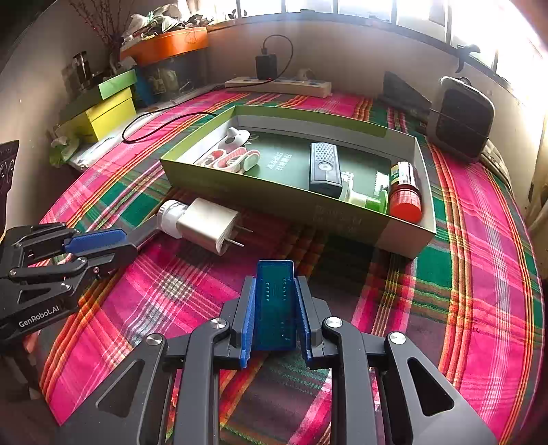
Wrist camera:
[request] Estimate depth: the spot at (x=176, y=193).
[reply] approx. 19.8 cm
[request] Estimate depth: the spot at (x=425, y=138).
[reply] approx. 28.1 cm
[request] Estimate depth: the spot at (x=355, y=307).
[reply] approx. 12.3 cm
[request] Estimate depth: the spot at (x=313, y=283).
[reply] approx. 13.5 cm
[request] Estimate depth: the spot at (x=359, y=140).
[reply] approx. 22.5 cm
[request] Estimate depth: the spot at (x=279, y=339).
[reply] approx. 10.3 cm
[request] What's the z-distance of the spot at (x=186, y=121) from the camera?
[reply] approx. 32.9 cm
